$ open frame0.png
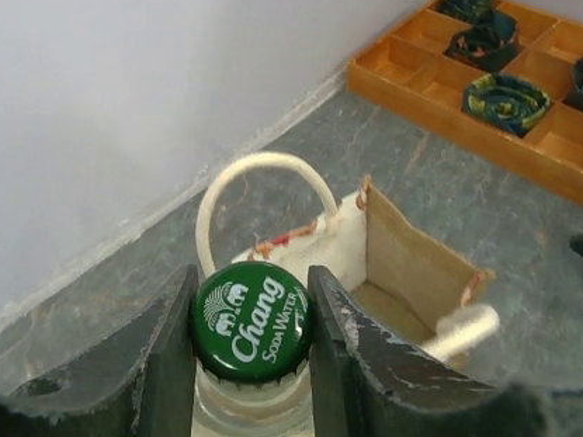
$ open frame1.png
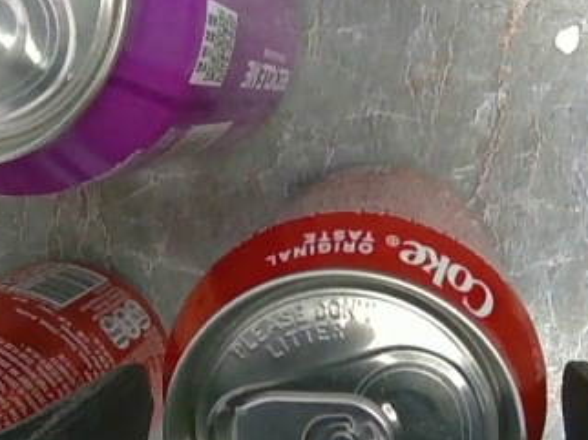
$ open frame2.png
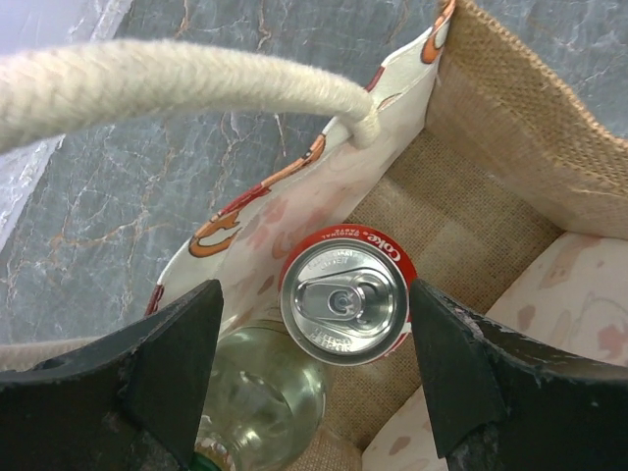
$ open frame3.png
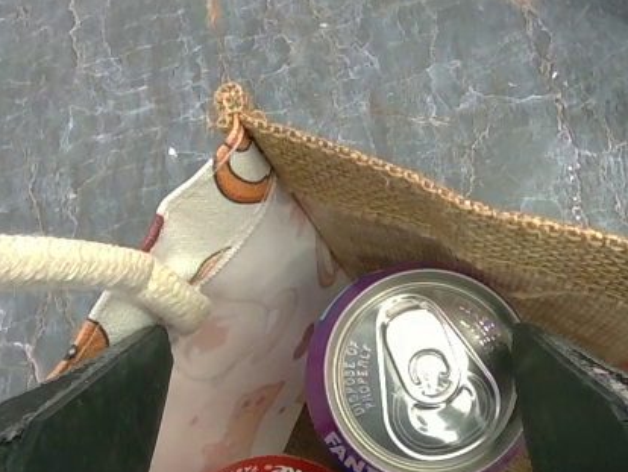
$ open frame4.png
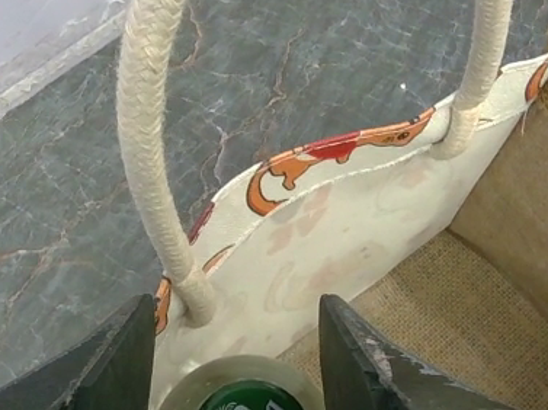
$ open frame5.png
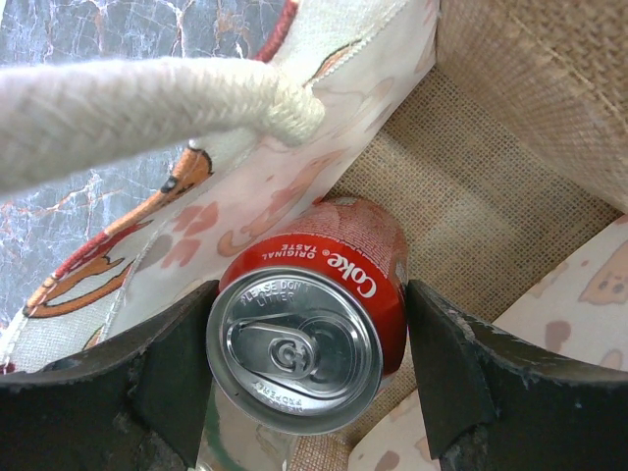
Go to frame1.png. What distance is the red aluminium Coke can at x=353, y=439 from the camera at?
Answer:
10.1 centimeters
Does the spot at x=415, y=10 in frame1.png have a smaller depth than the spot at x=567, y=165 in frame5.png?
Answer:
no
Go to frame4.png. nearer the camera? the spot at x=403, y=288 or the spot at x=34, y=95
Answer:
the spot at x=403, y=288
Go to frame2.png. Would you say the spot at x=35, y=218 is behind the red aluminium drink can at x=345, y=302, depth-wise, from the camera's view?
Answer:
yes
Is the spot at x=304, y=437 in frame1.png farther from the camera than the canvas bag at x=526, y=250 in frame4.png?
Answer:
no
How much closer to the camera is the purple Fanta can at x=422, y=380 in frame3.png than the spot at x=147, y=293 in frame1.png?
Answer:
8.0 centimeters
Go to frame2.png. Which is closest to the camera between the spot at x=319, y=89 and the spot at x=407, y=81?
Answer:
the spot at x=319, y=89
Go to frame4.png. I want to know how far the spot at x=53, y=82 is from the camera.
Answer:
36.8 centimeters
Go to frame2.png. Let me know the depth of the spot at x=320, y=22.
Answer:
27.2 centimeters
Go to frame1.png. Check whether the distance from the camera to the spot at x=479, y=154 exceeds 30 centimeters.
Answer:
no
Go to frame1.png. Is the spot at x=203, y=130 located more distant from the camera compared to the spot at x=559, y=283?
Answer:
no
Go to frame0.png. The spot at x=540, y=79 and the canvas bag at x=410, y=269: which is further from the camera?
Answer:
the spot at x=540, y=79
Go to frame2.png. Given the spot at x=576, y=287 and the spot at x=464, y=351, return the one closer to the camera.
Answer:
the spot at x=464, y=351
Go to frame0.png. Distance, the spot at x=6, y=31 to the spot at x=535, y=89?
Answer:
57.8 centimeters
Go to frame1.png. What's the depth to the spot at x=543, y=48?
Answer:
19.6 centimeters
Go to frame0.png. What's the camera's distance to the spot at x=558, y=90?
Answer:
71.9 centimeters
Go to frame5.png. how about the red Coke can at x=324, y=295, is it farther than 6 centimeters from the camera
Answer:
yes
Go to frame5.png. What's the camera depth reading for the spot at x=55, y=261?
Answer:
27.4 centimeters
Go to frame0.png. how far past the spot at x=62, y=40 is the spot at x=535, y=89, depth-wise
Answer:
19.6 centimeters
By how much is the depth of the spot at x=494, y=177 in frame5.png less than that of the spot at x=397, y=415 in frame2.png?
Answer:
6.9 centimeters
